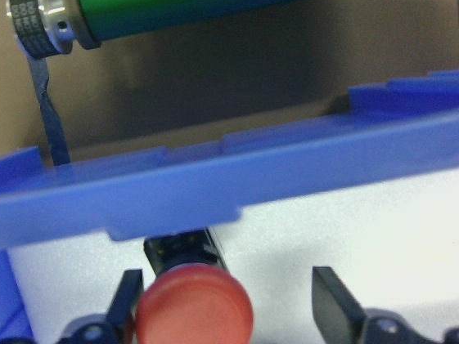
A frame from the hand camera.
> Where is the red button seen at (195, 305) left-right relative to the gripper fingers, and how far?
left by 1.3 centimetres
> How far from the camera would you say the red button seen at (195, 305) is?
(A) 12.5 centimetres (B) 25.5 centimetres (C) 17.9 centimetres
A
